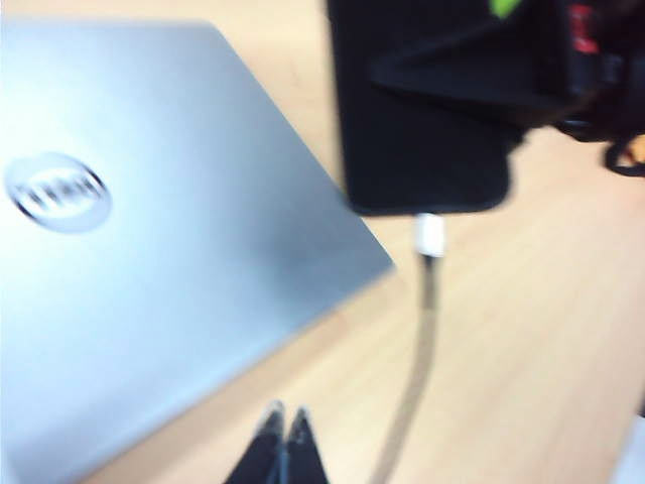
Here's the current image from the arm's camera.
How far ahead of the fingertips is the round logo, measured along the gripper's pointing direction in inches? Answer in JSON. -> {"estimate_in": 5.5}
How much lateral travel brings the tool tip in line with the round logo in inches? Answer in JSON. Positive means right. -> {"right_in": -4.9}
